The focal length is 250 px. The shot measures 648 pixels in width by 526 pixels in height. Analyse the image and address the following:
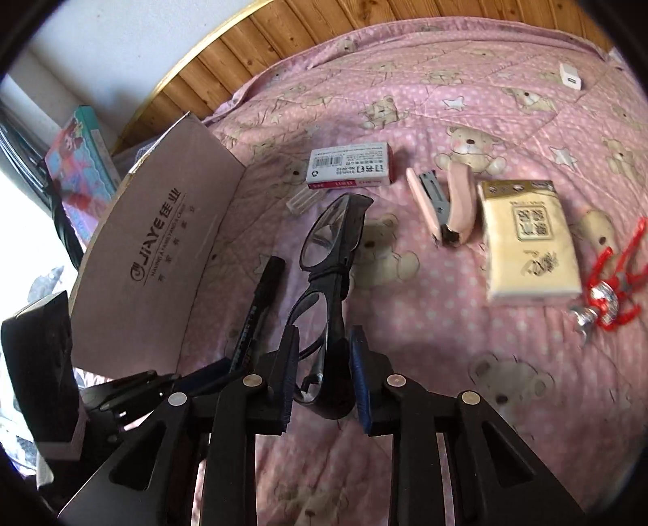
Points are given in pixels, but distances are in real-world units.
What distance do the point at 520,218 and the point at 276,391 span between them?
0.142 metres

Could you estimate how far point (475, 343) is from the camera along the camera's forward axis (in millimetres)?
111

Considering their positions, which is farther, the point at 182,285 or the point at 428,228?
the point at 182,285

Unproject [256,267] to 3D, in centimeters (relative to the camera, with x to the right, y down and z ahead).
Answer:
(-5.7, -0.1, 21.7)

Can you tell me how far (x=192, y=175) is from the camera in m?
0.245

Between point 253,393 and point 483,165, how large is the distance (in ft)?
0.675

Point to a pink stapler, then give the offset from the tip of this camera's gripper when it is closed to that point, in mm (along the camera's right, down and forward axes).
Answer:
(450, 206), offset (77, -73, 4)

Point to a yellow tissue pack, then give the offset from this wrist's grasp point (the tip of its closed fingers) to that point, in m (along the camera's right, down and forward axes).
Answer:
[529,239], offset (0.106, -0.051, -0.035)

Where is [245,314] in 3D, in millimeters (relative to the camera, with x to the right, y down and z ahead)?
(-63, 38, 198)

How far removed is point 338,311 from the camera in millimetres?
115

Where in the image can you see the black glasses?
(328, 259)

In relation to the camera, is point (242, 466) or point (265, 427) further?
point (265, 427)

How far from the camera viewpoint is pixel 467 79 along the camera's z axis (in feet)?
0.667

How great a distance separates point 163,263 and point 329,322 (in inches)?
7.62

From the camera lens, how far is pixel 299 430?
5.23 inches

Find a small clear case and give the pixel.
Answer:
(306, 200)

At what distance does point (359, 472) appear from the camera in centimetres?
10.4

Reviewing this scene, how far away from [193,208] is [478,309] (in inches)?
11.03

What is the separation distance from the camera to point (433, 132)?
187 millimetres

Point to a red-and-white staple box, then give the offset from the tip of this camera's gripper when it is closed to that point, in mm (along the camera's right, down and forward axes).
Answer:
(350, 166), offset (23, -119, 60)

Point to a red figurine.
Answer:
(612, 283)

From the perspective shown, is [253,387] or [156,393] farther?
[156,393]

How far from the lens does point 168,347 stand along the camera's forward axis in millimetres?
209
